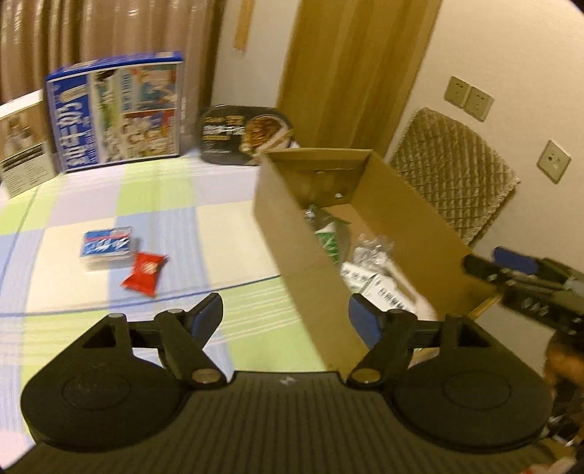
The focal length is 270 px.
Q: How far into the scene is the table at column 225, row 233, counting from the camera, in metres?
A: Roughly 0.421 metres.
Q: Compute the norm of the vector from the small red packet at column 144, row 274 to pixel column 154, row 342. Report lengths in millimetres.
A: Roughly 273 millimetres.
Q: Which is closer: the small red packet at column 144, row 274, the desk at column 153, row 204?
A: The small red packet.
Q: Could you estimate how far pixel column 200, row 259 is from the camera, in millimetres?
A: Roughly 376 millimetres.
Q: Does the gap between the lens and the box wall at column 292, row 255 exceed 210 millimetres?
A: Yes.
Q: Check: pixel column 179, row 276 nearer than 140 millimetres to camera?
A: No.
